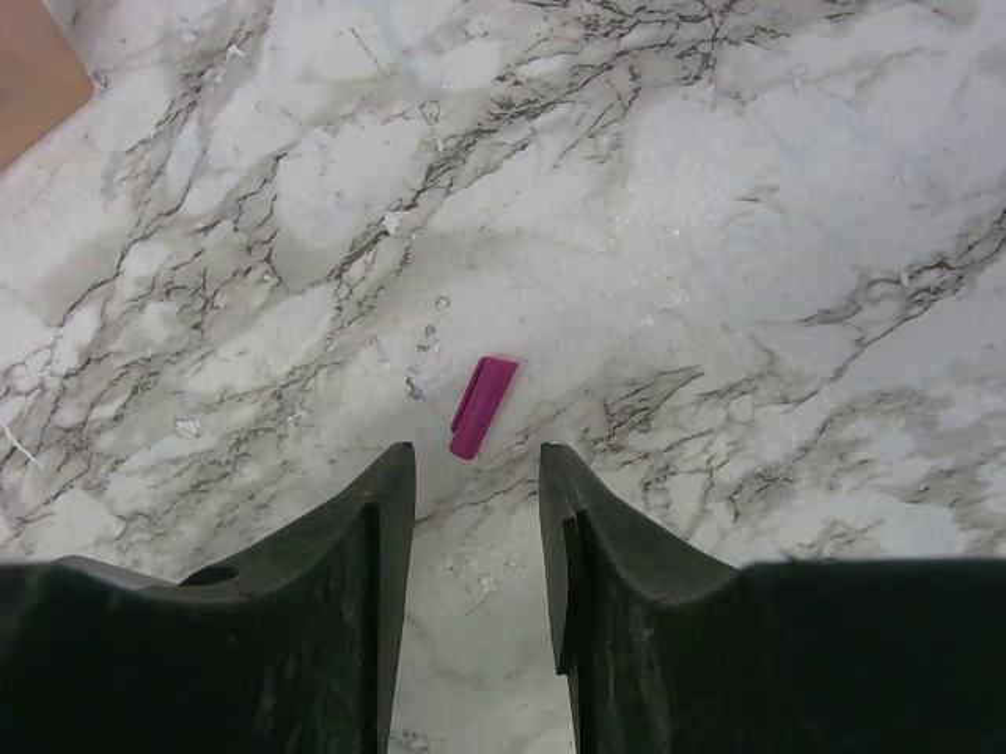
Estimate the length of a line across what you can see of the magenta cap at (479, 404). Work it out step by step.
Physical span ≈ 4.1 cm
Edge pixels: (455, 455), (501, 358)
Span in the image = √((501 − 455)² + (455 − 358)²) = 107 px
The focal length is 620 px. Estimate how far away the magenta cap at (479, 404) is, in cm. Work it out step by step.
Distance from the camera = focal length × physical span ÷ span in the image = 620 × 4.1 ÷ 107 = 23.8 cm
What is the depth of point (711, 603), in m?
0.040
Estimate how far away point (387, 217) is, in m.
0.239
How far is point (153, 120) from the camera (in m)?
0.245
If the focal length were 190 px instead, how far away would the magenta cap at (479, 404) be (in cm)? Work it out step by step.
Distance from the camera = focal length × physical span ÷ span in the image = 190 × 4.1 ÷ 107 = 7.3 cm
